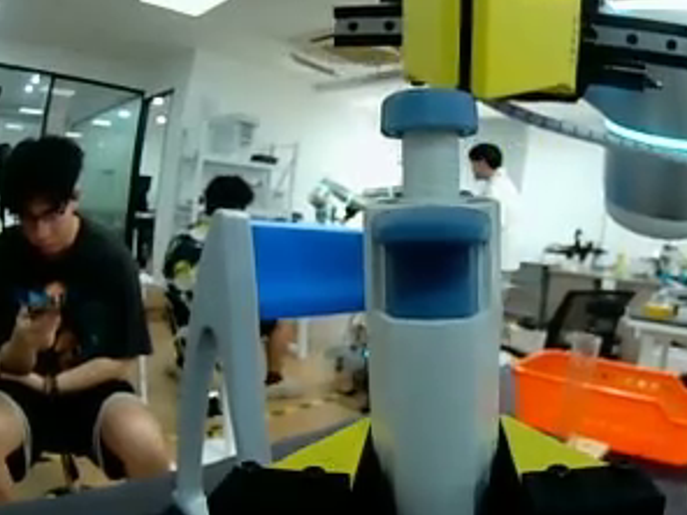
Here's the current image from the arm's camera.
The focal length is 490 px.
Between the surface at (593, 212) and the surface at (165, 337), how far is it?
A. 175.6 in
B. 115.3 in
A.
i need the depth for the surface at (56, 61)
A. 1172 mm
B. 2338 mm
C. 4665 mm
C.
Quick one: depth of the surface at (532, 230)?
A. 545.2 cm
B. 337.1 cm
A.
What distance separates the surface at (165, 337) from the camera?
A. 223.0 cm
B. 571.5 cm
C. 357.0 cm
C.
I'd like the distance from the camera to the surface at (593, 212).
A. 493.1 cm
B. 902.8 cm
A.
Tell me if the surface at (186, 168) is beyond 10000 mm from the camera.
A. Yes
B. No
B.
